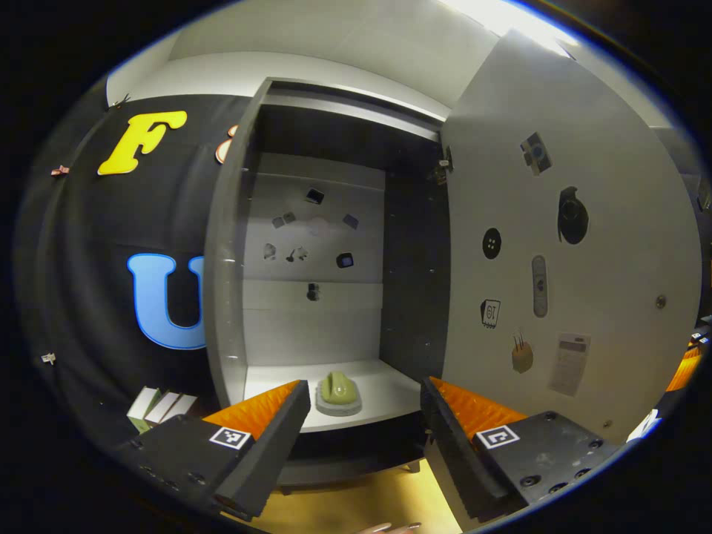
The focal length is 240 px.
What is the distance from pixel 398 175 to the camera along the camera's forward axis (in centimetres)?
57.7

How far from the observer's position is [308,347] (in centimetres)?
55.2

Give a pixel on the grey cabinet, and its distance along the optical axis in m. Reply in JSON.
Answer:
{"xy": [226, 259], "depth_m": 0.296}

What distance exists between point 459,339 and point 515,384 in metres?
0.131

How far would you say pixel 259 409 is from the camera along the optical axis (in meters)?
0.096

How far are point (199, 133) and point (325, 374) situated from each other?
92.5cm

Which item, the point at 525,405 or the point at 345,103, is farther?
the point at 345,103

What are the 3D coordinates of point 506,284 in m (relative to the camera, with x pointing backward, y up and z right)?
(-0.267, -0.025, 0.199)

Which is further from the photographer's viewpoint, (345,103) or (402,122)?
(402,122)

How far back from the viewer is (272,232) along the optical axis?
544mm

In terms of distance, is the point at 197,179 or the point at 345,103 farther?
the point at 197,179

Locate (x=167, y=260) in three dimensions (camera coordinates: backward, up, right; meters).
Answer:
(-0.522, 0.023, -0.538)

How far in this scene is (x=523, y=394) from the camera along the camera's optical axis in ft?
0.676

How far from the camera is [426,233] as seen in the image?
463mm

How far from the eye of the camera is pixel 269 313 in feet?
1.723

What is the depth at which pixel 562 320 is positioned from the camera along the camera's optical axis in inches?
7.25

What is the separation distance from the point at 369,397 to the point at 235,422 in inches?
14.77

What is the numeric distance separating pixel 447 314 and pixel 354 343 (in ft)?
0.984
